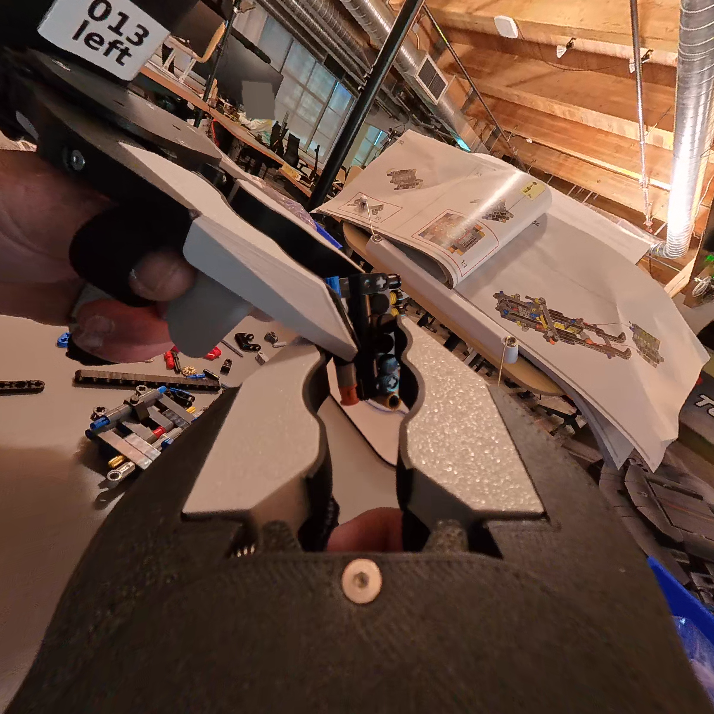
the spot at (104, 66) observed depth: 141mm.
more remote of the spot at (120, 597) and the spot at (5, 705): The spot at (5, 705).
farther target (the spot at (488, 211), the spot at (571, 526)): The spot at (488, 211).
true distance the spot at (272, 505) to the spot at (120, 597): 25mm.
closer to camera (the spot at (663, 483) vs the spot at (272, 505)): The spot at (272, 505).
